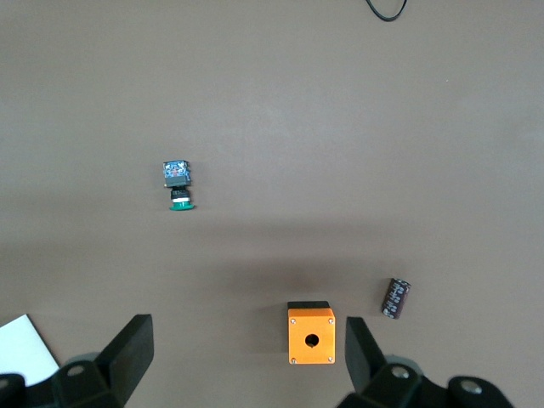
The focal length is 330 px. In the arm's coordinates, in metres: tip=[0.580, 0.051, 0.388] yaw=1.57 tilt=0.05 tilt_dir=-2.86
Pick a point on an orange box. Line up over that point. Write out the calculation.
Orange box: pixel (312, 333)
Where the gripper would land: (268, 224)
Gap right in the picture ≈ 0.066 m
Gap up in the picture ≈ -0.164 m
Picture right, in the arm's axes = (cos(yaw), sin(yaw)) = (cos(1.57), sin(1.57)) = (0.001, 1.000)
Picture up, in the arm's axes = (-sin(yaw), cos(yaw)) = (-1.000, 0.001)
Move = gap right * picture right + gap up * picture up = 0.066 * (0.001, 1.000) + (-0.164) * (-1.000, 0.001) = (0.164, 0.066) m
New position = tip + move = (0.580, 0.051) + (0.164, 0.066) = (0.744, 0.117) m
Distance to move = sqrt(0.164^2 + 0.066^2) = 0.177 m
Lined up before the move (within 0.02 m)? 0.177 >= 0.02, so no
